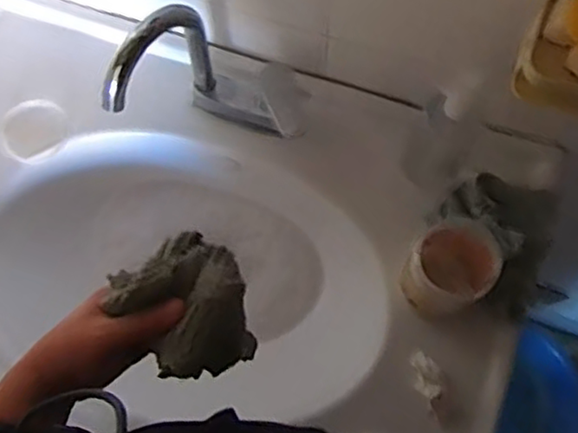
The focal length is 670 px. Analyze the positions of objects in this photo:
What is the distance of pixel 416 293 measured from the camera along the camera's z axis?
2.434 ft

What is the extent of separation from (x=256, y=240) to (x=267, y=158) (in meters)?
0.11

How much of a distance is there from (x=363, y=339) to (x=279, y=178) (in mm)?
253

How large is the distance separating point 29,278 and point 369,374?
0.47 m

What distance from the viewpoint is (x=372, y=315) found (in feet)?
2.61

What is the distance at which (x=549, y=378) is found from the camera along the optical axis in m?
1.48

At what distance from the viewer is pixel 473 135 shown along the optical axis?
2.376ft

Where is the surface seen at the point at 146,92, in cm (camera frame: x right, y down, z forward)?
(-21.2, -18.4, 98.1)

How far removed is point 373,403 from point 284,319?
180mm

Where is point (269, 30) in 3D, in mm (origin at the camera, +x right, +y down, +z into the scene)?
(-23, -223, 798)

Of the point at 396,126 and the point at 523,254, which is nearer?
the point at 523,254

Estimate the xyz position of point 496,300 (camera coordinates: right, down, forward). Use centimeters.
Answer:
(23.2, 9.3, 74.7)

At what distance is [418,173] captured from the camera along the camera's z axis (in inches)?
32.99

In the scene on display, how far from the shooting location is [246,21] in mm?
799

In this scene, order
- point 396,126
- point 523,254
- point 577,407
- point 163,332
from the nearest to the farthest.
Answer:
point 163,332 < point 523,254 < point 396,126 < point 577,407

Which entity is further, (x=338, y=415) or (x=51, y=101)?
(x=51, y=101)

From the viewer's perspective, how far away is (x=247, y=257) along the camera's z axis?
91.0cm

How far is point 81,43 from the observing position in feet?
3.18

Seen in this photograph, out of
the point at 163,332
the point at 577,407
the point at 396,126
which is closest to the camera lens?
the point at 163,332

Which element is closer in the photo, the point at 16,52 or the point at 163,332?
the point at 163,332

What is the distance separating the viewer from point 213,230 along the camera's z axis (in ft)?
3.00

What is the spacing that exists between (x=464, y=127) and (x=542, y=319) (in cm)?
85.9

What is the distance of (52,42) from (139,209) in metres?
0.27
